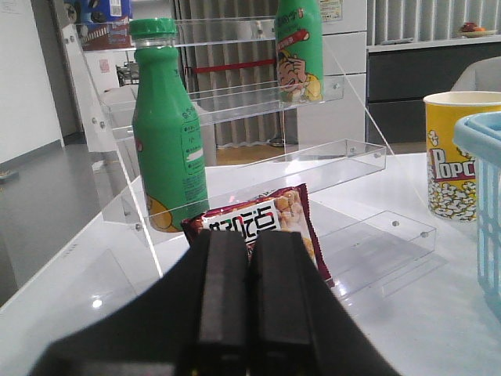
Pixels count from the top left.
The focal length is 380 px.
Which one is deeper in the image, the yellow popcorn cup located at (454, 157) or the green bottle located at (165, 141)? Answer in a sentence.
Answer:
Measured from the camera, the farther of the green bottle located at (165, 141) and the yellow popcorn cup located at (454, 157) is the yellow popcorn cup.
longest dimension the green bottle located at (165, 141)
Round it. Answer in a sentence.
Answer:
Measured along its longest side, the green bottle located at (165, 141) is about 20 centimetres.
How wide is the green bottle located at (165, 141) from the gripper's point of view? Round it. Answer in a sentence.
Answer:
Edge to edge, the green bottle located at (165, 141) spans 7 centimetres.
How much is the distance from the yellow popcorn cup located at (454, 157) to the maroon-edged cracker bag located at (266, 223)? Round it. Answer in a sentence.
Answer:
The maroon-edged cracker bag located at (266, 223) lies at a distance from the yellow popcorn cup located at (454, 157) of about 32 centimetres.
